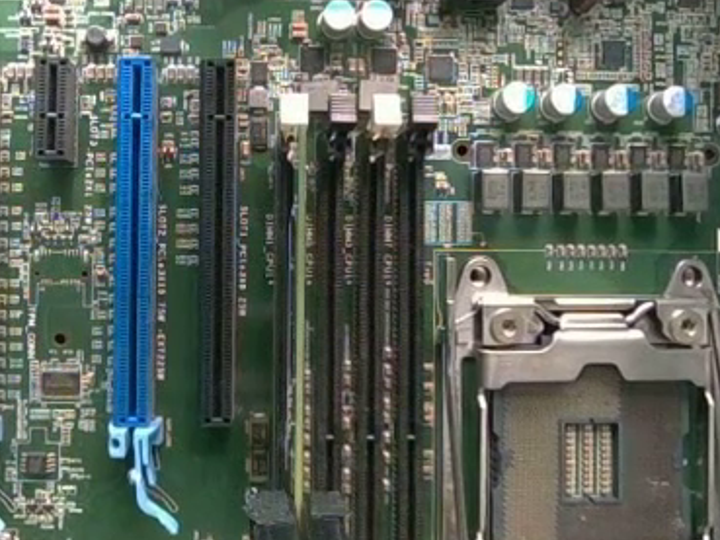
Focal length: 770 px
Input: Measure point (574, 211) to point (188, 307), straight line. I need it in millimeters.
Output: 105 millimeters
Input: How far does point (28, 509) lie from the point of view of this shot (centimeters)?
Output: 19.1 centimeters
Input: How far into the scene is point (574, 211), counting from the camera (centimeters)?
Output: 21.1 centimeters
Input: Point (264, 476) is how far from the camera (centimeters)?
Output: 20.1 centimeters
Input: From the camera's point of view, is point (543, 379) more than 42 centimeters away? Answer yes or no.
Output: no
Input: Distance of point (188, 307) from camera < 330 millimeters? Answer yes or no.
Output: yes
